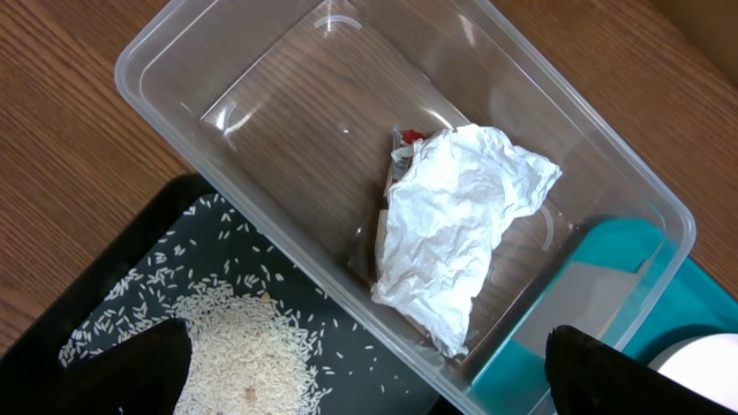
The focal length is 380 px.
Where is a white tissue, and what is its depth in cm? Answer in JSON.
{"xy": [475, 183], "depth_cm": 27.6}
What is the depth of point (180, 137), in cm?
19.6
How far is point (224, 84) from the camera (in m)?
0.28
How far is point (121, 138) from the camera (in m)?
0.28
